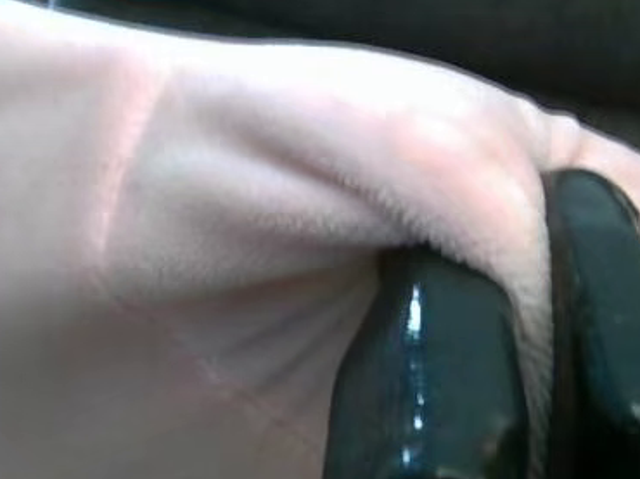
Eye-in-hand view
Measured from the camera, the surface at 121,386 is 0.10 m away.
Of the surface at 569,329 and the surface at 230,383, the camera is closer to the surface at 569,329.
From where the picture was taken, the surface at 158,196 is about 0.08 m away.
Taking depth into account, the surface at 569,329 and the surface at 59,196 are 0.07 m apart.
Measured from the camera, the surface at 246,412 is 0.09 m away.
The surface at 59,196 sits 0.09 m from the camera.
